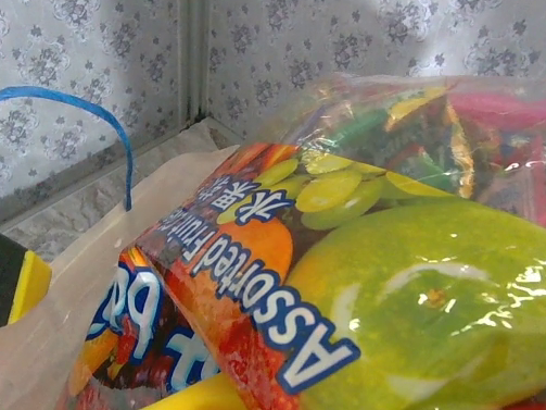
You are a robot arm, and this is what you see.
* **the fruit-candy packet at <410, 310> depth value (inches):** 2.4
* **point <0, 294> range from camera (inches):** 7.6
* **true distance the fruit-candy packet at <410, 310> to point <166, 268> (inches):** 2.5
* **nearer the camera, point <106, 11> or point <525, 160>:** point <525, 160>
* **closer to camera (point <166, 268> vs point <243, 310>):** point <243, 310>
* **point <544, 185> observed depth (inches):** 3.0
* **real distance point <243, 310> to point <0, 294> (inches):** 6.6
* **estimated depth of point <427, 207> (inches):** 3.0
